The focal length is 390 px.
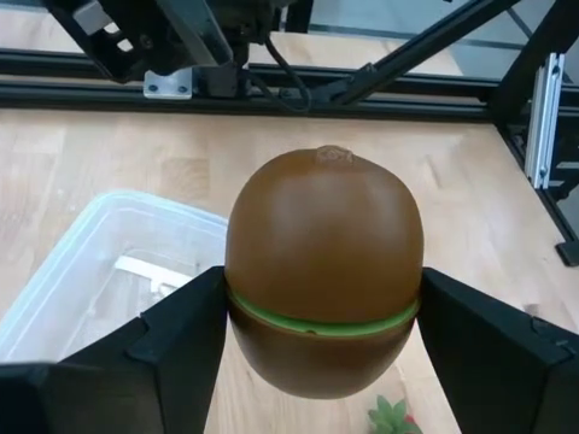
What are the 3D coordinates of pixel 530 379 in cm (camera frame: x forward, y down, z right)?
(6.1, 2.6, 3.8)

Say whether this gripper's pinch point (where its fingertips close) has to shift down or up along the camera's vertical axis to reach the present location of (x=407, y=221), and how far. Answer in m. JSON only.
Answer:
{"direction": "up", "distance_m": 0.019}

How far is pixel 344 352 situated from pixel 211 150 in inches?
13.95

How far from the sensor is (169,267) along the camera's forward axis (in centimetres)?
32.5

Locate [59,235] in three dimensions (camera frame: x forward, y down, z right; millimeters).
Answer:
(329, 16, -194)

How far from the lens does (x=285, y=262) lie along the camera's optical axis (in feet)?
0.272

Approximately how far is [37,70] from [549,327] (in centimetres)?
51.6

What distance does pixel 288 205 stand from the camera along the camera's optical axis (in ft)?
0.274

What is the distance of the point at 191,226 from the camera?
30.6 cm

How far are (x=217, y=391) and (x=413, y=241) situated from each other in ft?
0.776

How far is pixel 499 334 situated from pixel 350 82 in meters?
0.416

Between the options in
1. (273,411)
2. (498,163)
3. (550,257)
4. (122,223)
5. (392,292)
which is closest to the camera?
(392,292)

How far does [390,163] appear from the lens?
1.451ft

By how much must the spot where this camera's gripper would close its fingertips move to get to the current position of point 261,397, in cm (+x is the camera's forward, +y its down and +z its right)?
(16.9, 11.0, -3.1)

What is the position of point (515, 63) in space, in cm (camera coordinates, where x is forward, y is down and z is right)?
(45.6, -18.1, 26.6)

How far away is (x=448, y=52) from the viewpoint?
1.933ft

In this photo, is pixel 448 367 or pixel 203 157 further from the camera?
pixel 203 157

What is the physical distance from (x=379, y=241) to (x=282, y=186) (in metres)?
0.024

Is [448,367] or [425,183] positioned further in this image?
[425,183]

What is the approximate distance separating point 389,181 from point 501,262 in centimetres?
35.1

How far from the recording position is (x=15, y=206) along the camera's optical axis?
0.338 m

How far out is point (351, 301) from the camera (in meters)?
0.082

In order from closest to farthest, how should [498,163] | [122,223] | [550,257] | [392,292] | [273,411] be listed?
1. [392,292]
2. [273,411]
3. [122,223]
4. [550,257]
5. [498,163]

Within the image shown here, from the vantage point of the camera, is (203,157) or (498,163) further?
(498,163)

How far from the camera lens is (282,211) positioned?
0.275 ft

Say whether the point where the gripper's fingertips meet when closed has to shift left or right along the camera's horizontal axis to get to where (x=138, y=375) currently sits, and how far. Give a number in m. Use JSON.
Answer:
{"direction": "left", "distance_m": 0.032}

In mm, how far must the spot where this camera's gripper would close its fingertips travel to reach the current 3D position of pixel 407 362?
237
